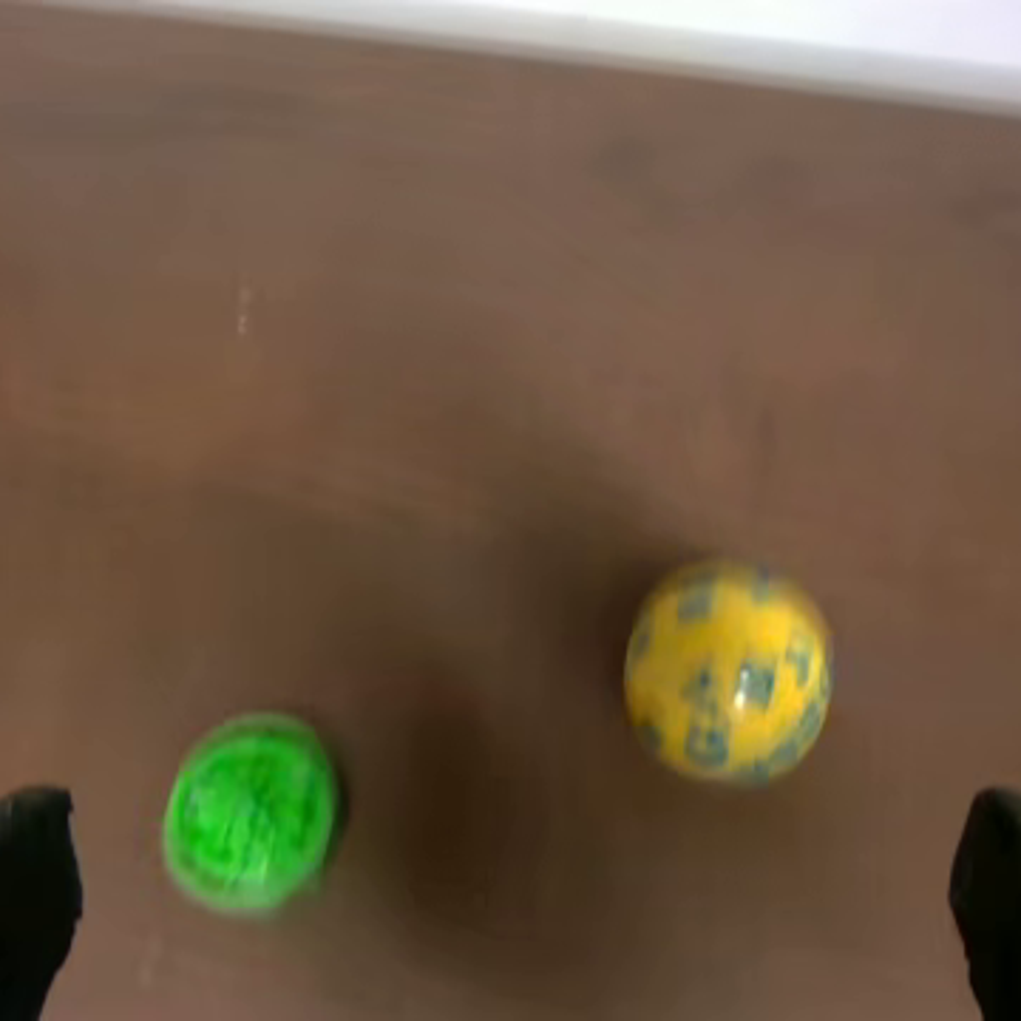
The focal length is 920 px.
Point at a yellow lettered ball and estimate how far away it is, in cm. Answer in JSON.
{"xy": [727, 676], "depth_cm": 27.2}
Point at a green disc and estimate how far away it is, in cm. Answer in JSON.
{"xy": [253, 798], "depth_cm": 28.4}
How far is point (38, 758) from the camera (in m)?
0.31
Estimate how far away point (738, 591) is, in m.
0.29
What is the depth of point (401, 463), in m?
0.39
